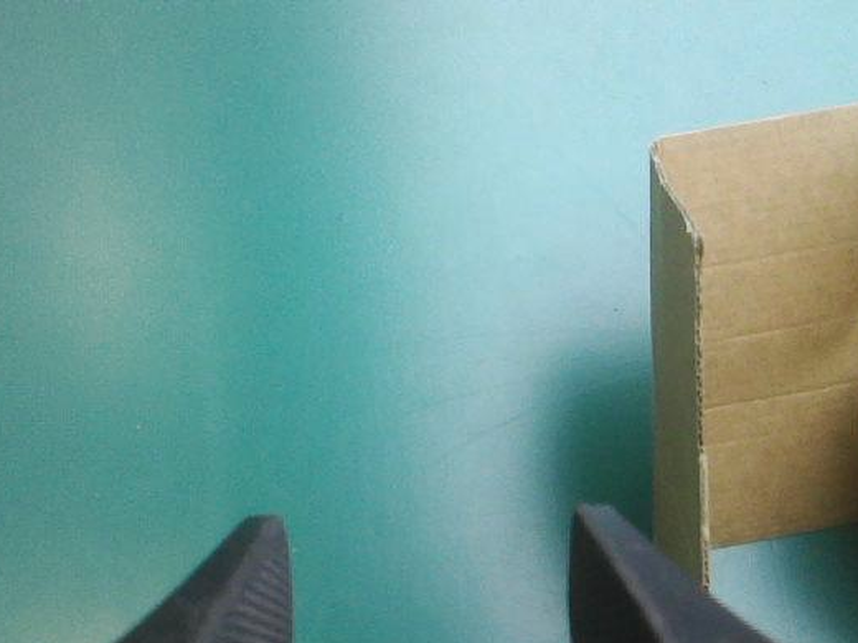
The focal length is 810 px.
| axial distance tip to the box at (802, 229) (m) | 0.17 |
| pre-approach end effector alignment for the box at (802, 229) (m) | 0.13 right; 0.01 up |
